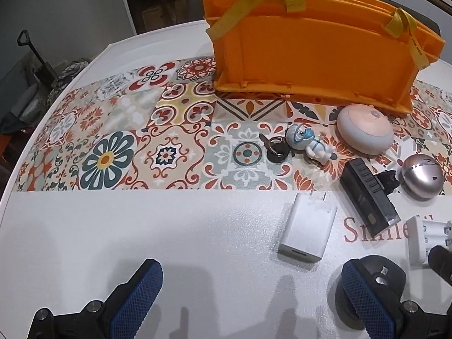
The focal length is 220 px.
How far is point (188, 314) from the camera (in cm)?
15.7
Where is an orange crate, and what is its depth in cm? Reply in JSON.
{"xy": [332, 52], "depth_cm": 19.7}
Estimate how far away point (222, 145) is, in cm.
23.3
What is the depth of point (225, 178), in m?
0.213
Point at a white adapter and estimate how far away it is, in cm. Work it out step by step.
Location: (312, 213)
Endpoints: (288, 218), (330, 232)
Span in pixels = √((330 − 288)² + (232 − 218)²) = 44 px
Physical span ≈ 3.5 cm
Depth = focal length × physical span ÷ span in pixels = 220 × 3.5 ÷ 44 = 17.5 cm
